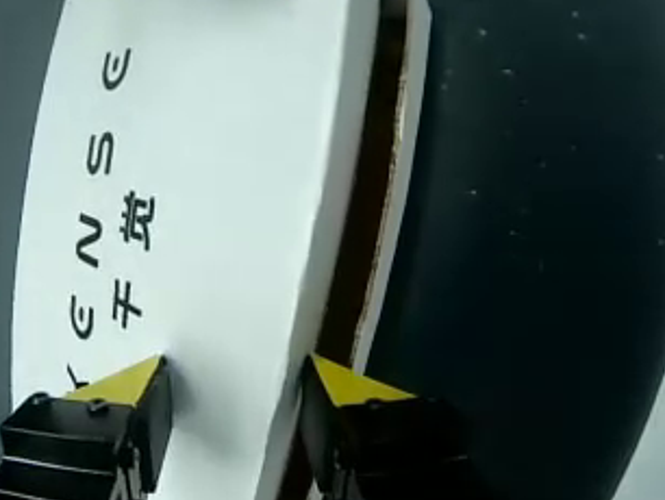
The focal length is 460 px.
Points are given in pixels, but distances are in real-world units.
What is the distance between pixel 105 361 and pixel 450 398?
0.368 ft

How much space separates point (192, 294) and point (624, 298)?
12.8 centimetres

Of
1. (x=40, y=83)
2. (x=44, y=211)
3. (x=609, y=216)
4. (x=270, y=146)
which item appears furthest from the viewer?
(x=40, y=83)

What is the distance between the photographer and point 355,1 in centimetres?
9.6

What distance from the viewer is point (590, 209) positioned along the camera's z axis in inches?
4.95

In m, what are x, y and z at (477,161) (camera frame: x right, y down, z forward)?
(0.047, -0.026, 0.139)

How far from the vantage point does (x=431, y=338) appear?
146 millimetres

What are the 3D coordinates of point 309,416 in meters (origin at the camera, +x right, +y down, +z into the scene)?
(-0.004, 0.040, 0.106)

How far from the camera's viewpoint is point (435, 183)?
5.67 inches

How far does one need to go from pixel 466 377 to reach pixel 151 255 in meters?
0.105

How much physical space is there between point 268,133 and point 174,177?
32mm

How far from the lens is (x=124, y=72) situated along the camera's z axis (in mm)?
126

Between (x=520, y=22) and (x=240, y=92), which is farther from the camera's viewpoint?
(x=520, y=22)

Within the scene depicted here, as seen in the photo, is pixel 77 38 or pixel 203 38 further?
pixel 77 38

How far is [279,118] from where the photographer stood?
101 mm

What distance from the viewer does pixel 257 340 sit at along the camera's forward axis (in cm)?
10.4

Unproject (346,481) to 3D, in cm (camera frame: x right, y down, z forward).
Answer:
(0.4, 4.3, 7.7)

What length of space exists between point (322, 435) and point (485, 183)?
0.291 ft

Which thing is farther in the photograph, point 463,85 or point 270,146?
point 463,85

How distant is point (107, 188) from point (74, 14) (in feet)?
0.255

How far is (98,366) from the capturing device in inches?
5.22

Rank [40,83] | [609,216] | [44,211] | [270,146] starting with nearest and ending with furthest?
[270,146], [609,216], [44,211], [40,83]

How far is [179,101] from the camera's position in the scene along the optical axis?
11.6 centimetres
